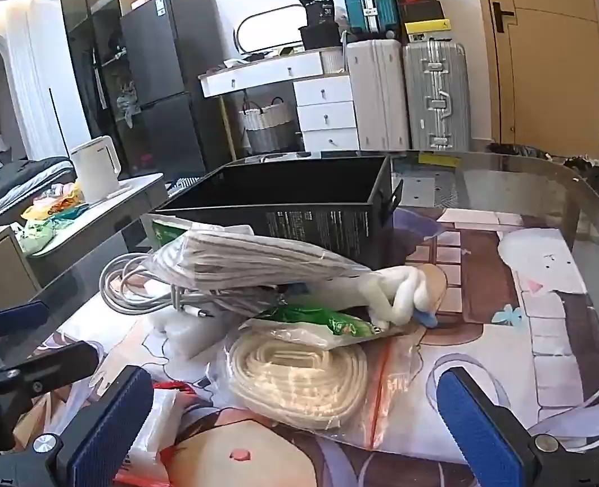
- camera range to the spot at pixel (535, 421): 128mm
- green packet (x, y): (318, 320)
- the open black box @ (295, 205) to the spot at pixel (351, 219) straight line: 37mm
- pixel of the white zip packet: (155, 424)
